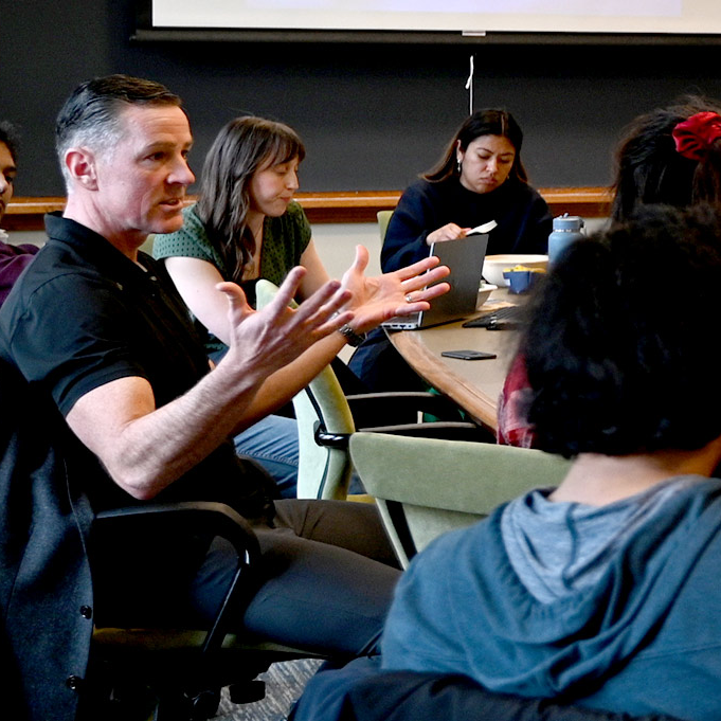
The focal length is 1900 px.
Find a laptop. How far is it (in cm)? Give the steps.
Location: (457, 282)
Endpoints: (416, 329), (486, 233)
Size in the image = √((486 − 416)² + (329 − 233)²) = 119 px
True size ≈ 30.7 cm
Depth = focal length × true size / size in the image = 1900 × 30.7 / 119 = 490.2 cm
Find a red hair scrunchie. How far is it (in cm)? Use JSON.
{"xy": [703, 133], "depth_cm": 317.0}
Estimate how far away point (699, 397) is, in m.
2.370
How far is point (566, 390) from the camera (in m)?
2.382
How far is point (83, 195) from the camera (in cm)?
347.5
